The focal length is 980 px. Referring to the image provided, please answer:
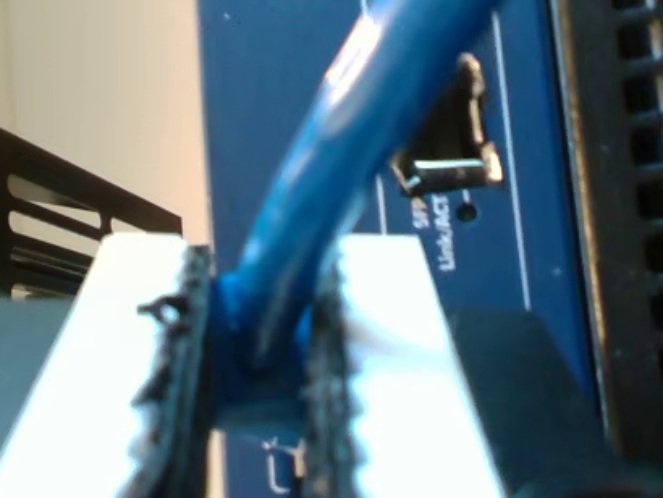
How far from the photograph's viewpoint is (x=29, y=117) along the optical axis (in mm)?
3183

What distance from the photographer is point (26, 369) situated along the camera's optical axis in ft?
0.260

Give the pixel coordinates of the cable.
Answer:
(405,62)

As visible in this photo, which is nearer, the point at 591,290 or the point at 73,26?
the point at 591,290

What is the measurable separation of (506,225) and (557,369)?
3.7cm

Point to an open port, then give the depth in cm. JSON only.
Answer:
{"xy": [445, 157], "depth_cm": 12.1}

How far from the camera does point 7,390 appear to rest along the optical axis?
0.250ft

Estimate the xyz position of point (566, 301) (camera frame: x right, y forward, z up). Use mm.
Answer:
(27, 115, -6)

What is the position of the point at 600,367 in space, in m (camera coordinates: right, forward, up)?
(0.029, 0.106, -0.013)

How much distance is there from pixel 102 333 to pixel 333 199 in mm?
23

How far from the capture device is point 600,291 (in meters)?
0.104

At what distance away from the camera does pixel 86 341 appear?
0.083 m

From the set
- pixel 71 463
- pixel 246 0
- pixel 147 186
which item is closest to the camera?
pixel 71 463

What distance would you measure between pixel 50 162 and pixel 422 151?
34.9cm

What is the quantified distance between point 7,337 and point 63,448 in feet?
0.059

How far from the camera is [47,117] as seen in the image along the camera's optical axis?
3135mm

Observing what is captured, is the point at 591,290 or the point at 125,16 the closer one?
the point at 591,290

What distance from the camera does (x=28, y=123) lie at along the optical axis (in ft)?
10.444

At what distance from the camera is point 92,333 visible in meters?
0.085
